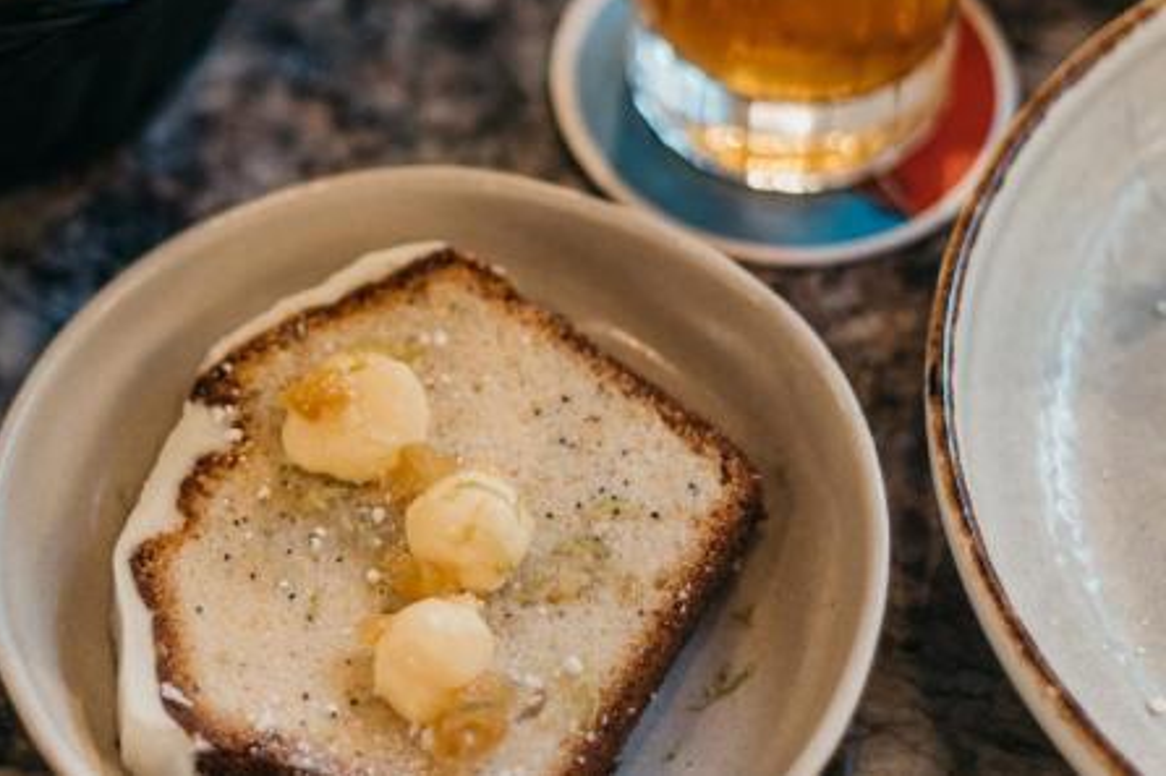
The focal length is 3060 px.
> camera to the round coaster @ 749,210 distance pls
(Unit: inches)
29.1 inches
